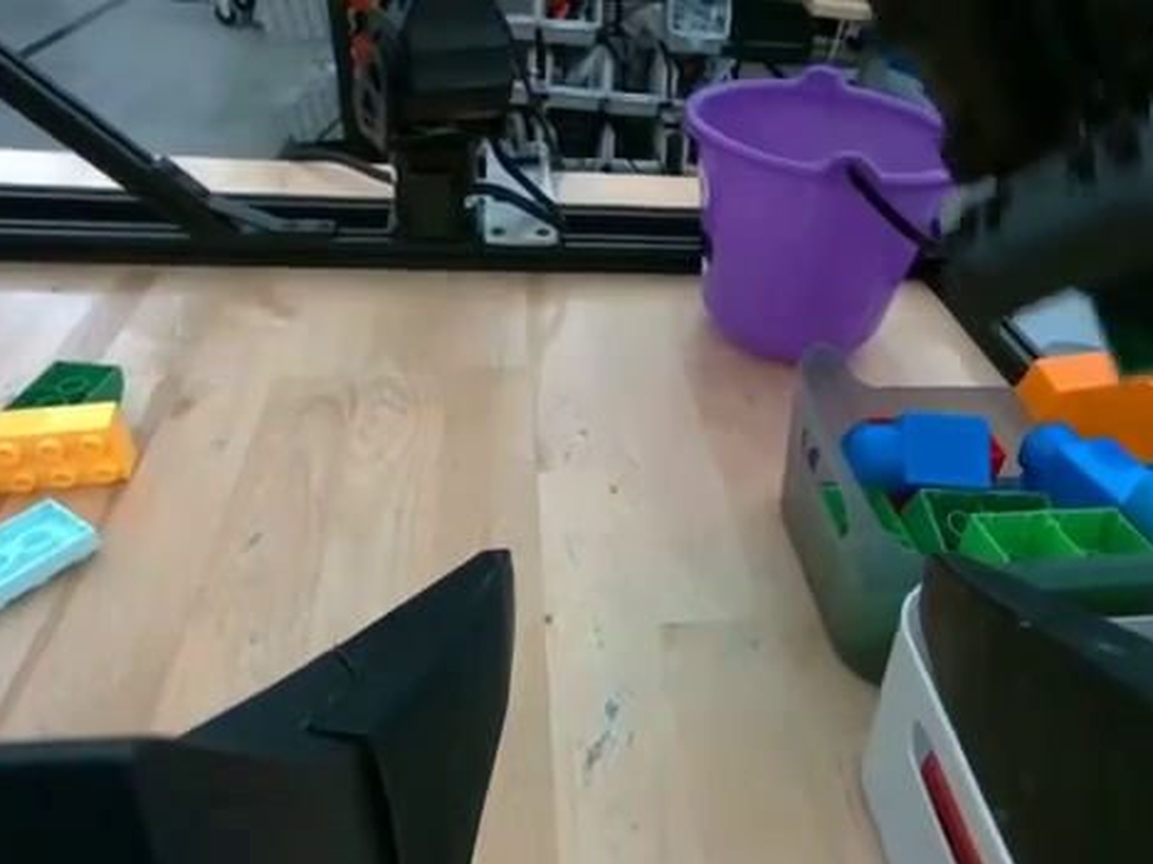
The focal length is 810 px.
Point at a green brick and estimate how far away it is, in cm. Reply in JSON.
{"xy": [70, 383], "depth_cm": 37.9}
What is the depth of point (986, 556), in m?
0.292
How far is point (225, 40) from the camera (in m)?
3.435
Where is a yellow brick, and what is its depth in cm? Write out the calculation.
Location: (38, 448)
Edge pixels: (32, 411), (39, 487)
Size in pixels = sqrt((39 - 32)^2 + (487 - 411)^2) = 76 px
Actual size ≈ 3.4 cm
Depth = focal length * actual size / size in pixels = 810 * 3.4 / 76 = 36.2 cm
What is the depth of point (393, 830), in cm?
6.8
